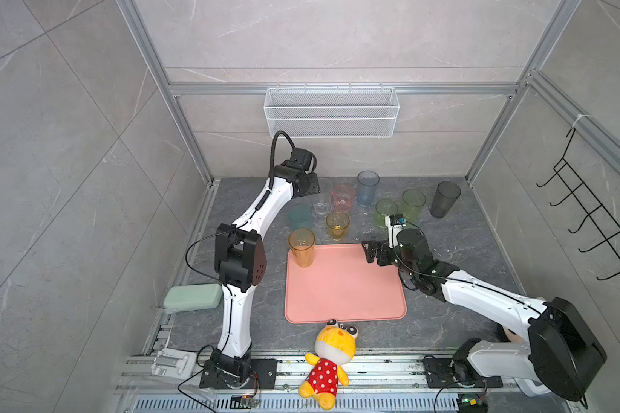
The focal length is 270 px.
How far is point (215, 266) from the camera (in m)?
0.581
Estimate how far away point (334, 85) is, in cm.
91.4
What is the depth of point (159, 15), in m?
0.782
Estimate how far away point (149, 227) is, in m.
0.861
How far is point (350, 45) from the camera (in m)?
0.847
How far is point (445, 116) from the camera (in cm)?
104.3
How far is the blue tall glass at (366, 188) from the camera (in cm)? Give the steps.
Opposite edges: (362, 206), (370, 170)
Physical size ~ 15.3 cm
Size in pixels = sqrt((370 - 362)**2 + (206 - 170)**2) = 37 px
Depth = focal length * physical size / size in pixels = 270 * 15.3 / 37 = 111.6 cm
